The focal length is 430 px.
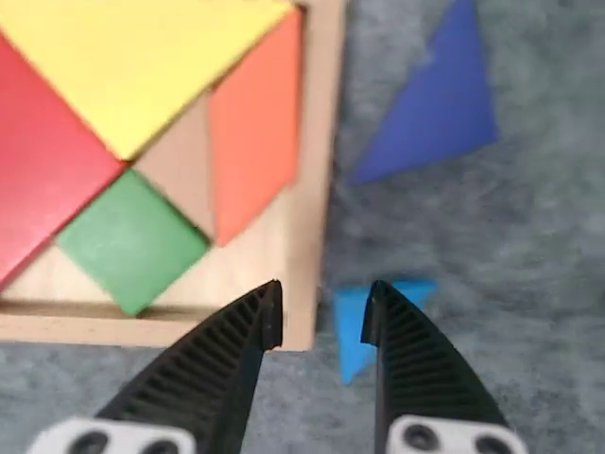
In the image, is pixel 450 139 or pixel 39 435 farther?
pixel 39 435

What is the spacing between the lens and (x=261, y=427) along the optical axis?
0.17 m

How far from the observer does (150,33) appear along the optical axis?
0.13 metres

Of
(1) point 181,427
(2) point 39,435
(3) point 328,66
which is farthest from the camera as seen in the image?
(2) point 39,435

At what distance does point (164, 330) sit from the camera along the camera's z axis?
148mm

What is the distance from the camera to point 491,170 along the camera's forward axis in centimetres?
14.8

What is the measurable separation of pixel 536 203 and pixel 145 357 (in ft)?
0.49

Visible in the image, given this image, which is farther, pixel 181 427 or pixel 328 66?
pixel 328 66

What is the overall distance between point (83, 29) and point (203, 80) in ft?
0.12

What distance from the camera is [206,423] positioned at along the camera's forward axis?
7.7 centimetres

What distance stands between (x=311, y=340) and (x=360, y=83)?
89 millimetres

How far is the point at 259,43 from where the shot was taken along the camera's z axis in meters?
0.13

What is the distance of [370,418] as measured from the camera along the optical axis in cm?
16.6

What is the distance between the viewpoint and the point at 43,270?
14.9cm

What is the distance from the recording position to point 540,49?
14.1 centimetres

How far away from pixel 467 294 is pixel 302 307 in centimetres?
6.0

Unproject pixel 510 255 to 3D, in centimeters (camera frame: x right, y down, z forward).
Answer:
(7.6, 1.2, 15.4)

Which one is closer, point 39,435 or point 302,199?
point 302,199

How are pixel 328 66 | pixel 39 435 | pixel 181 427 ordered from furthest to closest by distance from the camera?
pixel 39 435
pixel 328 66
pixel 181 427

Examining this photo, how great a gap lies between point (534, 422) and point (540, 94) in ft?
0.41

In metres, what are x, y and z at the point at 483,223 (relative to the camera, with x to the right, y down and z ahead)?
(0.065, 0.001, 0.151)

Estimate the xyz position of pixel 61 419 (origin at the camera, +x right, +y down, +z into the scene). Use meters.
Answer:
(-0.089, 0.074, 0.162)

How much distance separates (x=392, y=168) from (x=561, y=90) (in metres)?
0.06
